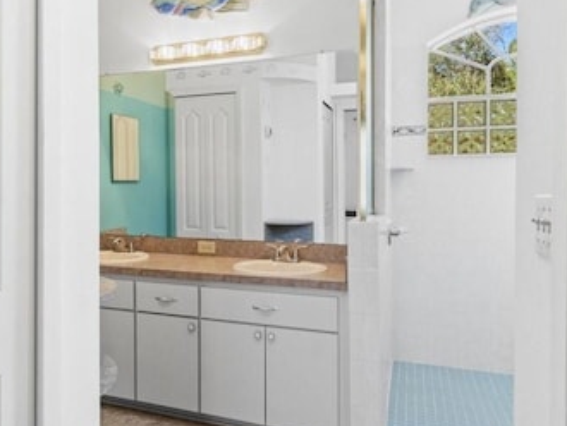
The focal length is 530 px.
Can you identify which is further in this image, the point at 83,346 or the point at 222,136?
the point at 222,136

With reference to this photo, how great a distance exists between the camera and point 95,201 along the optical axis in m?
1.21

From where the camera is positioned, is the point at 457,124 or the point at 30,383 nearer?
the point at 30,383

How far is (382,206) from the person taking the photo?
9.80ft

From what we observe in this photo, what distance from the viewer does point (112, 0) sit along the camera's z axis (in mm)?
3177

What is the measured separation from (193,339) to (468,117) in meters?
2.28

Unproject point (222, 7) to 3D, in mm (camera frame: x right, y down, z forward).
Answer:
(-361, -1199, 3007)

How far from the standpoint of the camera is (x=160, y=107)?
3066mm

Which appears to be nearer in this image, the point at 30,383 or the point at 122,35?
the point at 30,383

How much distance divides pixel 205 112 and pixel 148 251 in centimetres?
91

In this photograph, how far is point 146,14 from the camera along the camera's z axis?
3.14 meters

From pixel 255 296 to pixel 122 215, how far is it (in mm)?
1075

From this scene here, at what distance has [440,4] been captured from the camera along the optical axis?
3692mm

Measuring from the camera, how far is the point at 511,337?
3688 mm

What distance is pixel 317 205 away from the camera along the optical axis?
115 inches

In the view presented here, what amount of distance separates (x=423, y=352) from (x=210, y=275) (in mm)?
1865

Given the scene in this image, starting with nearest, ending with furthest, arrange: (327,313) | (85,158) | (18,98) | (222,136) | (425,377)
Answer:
(18,98) < (85,158) < (327,313) < (222,136) < (425,377)

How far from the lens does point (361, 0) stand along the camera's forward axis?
95.8 inches

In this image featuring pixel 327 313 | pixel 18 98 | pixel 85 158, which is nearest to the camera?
pixel 18 98

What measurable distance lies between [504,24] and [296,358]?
2.50 m

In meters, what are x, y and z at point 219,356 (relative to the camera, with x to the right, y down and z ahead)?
(-0.34, 0.71, 2.71)

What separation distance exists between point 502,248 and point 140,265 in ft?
7.59

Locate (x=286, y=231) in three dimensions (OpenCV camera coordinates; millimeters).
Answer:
(-4, 93, 2977)
